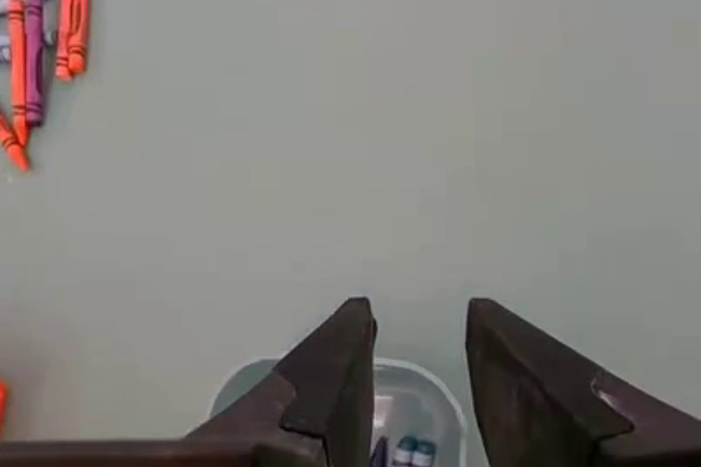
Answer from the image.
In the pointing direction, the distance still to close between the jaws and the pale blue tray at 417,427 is 11.8 centimetres.
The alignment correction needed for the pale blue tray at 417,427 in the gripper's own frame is 1.3 centimetres right and 12.0 centimetres down.
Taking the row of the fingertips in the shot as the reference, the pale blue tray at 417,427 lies below it.
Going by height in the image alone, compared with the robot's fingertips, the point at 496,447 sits lower.
